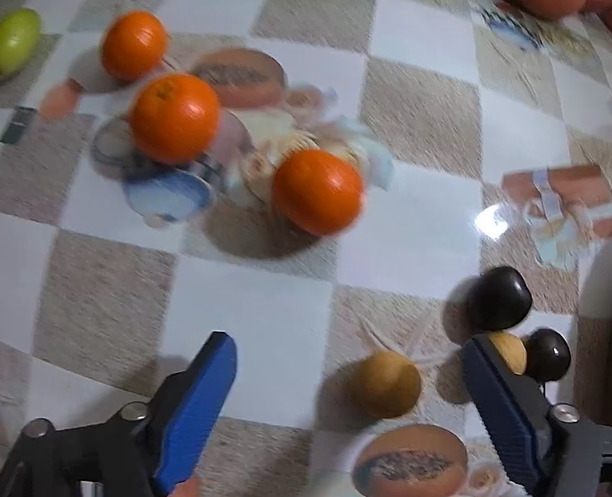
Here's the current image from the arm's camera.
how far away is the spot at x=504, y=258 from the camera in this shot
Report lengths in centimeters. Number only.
15.9
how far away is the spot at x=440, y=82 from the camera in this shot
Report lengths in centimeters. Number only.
17.8
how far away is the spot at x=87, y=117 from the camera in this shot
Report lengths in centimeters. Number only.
16.2
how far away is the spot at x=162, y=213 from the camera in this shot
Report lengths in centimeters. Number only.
15.3
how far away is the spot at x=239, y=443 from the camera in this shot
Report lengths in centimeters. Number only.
13.2
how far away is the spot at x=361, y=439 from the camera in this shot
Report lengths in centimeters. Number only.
13.6
